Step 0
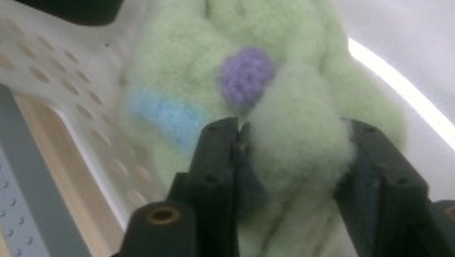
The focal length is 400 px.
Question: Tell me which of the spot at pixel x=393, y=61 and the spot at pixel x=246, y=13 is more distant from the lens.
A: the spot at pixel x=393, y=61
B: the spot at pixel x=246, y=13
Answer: A: the spot at pixel x=393, y=61

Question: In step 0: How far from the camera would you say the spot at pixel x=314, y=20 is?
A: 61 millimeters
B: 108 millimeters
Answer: B: 108 millimeters

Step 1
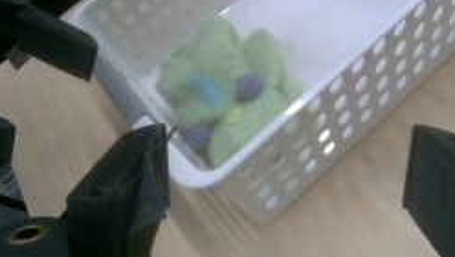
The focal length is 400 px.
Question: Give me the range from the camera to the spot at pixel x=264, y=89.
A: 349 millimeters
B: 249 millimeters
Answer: B: 249 millimeters

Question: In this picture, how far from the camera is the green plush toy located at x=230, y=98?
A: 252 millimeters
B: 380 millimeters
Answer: A: 252 millimeters

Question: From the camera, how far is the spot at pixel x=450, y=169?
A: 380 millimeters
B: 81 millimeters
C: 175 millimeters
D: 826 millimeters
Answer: B: 81 millimeters

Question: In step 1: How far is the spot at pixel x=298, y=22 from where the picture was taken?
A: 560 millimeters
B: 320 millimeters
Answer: B: 320 millimeters

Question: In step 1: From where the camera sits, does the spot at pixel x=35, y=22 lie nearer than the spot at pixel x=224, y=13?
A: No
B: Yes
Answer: B: Yes

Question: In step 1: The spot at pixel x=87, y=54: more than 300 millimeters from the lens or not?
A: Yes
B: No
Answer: B: No

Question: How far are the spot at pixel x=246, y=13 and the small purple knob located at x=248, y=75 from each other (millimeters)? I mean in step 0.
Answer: 26 millimeters

